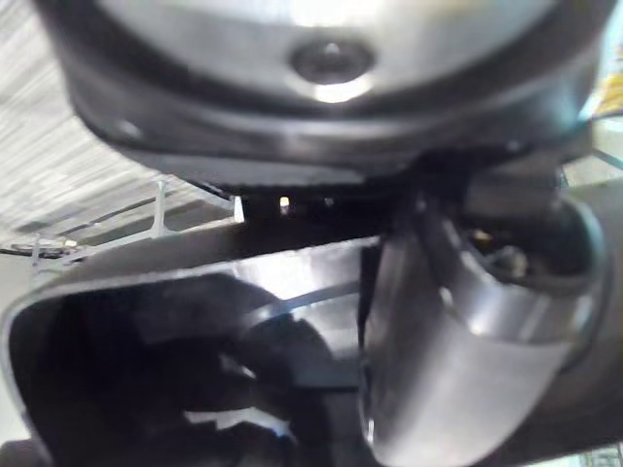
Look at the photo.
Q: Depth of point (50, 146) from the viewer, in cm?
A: Looks like 98.7 centimetres.
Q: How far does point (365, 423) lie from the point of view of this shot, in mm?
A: Maybe 80 millimetres.
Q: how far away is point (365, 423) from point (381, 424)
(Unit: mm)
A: Looks like 13 millimetres.
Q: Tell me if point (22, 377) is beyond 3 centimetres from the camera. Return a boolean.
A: True
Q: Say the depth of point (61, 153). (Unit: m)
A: 1.019 metres from the camera.
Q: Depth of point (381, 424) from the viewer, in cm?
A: About 6.9 centimetres.
